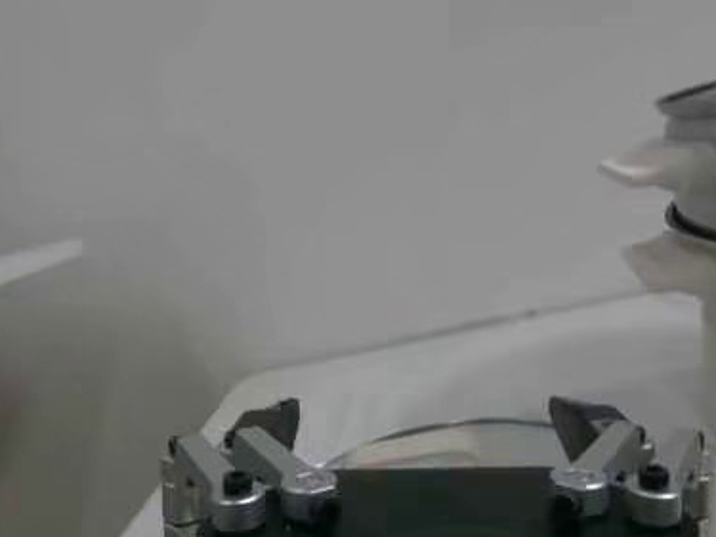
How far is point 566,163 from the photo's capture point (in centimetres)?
66.2

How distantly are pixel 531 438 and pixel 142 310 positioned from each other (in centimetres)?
51.1

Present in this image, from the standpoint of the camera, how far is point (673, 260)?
1.127ft

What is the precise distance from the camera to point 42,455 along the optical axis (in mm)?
846

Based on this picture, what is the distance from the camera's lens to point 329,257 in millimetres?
726

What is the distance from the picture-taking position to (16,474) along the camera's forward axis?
0.86m

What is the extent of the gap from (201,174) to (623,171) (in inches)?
20.26

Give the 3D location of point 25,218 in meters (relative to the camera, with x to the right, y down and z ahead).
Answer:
(-0.399, -0.060, 0.774)

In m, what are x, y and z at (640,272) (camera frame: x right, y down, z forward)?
(0.167, 0.002, 0.361)

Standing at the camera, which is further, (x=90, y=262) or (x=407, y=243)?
(x=90, y=262)

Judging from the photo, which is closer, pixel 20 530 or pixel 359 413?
pixel 359 413

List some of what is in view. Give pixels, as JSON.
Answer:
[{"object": "cover", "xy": [443, 442]}]

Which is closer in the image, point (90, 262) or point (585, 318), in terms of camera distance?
point (585, 318)

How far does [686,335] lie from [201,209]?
0.53 metres

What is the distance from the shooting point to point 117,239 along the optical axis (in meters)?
0.76

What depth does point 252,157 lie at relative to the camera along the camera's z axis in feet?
2.34

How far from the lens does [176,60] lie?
703 millimetres

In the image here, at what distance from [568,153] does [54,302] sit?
25.03 inches
